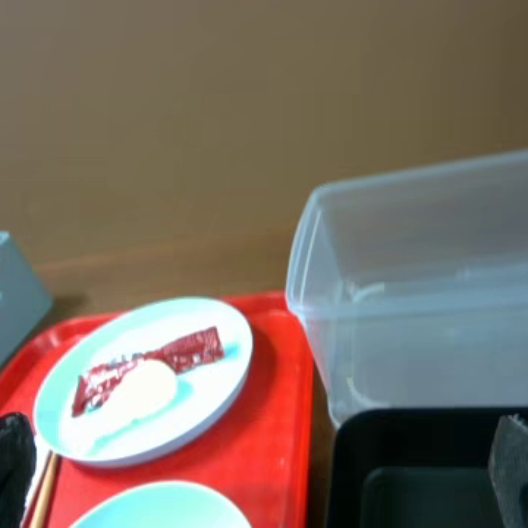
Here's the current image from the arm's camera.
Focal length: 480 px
To line up with the plate at pixel [157, 323], the gripper must shift left.
Looking down the gripper's axis, the fingertips are behind the plate at pixel [157, 323] by 317mm.
